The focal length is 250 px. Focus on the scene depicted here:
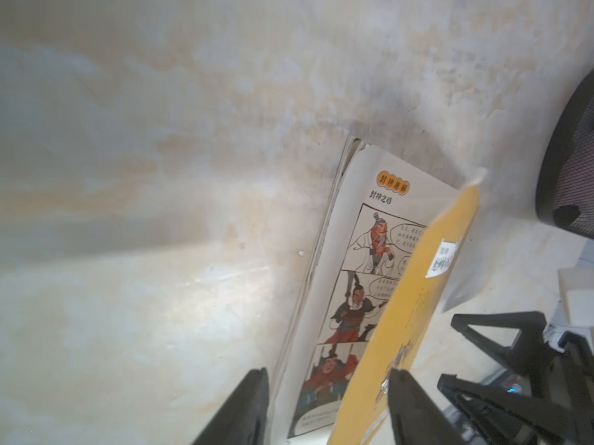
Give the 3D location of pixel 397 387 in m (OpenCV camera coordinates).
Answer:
(0.033, 0.051, 0.078)

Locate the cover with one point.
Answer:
(411, 309)

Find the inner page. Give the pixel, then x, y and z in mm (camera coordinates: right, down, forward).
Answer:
(358, 269), at (45, 32, 175)

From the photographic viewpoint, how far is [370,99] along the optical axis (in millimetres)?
139

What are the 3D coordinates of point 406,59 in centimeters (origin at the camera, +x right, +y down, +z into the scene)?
(6.4, -8.8, 14.2)

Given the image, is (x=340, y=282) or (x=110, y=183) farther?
(x=340, y=282)

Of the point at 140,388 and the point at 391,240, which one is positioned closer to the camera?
the point at 140,388

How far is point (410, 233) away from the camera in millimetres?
190

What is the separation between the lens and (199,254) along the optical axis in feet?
0.400

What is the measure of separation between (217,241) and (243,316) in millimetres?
46

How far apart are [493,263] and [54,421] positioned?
391 mm

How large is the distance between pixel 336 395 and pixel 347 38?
241 millimetres

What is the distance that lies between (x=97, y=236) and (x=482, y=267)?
0.346 metres

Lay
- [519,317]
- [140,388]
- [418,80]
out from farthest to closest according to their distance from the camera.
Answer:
[519,317] → [418,80] → [140,388]

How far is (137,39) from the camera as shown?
0.303 ft

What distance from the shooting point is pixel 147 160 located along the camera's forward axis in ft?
0.338

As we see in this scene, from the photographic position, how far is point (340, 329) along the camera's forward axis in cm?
18.4

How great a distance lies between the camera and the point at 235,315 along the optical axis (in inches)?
5.53

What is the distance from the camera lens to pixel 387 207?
0.557 ft
